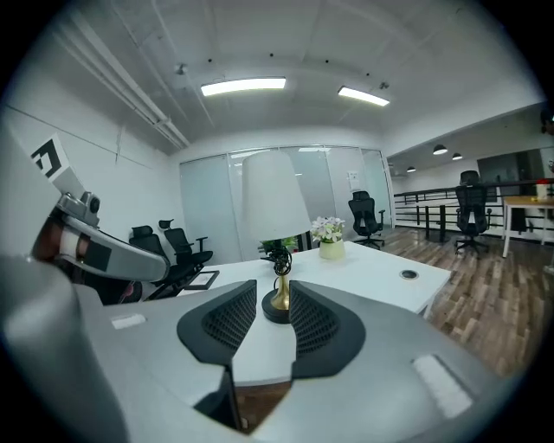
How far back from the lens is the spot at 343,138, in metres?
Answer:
It's 2.681 metres away.
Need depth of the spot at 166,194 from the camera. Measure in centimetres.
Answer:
The camera is 207.8 centimetres from the spot at 166,194.
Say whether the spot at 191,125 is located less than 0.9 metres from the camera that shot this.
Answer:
No
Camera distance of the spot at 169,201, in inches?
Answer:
Somewhere near 84.0 inches.
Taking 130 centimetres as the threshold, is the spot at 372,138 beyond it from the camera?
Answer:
Yes
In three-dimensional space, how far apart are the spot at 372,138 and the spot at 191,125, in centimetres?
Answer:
About 454.1 centimetres apart.
